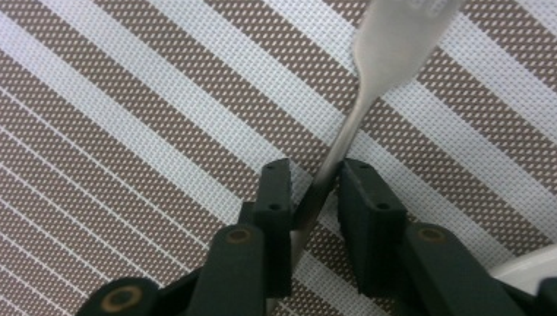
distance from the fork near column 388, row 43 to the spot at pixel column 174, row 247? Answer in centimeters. 10.2
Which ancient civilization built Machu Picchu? The Inca
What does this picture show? It shows a black gripper with its jaws around the handle of a metal fork on a striped woven surface.
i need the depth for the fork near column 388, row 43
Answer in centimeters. 8.3
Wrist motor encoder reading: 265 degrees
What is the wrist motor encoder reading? The wrist motor encoder reads 265 degrees.
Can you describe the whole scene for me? A metal fork lies diagonally on a woven surface with brown and white stripes. The black jaws of a gripper are on either side of its handle. Part of a smooth white object shows at the lower right edge.
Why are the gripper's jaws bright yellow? The gripper's jaws are black, not bright yellow.
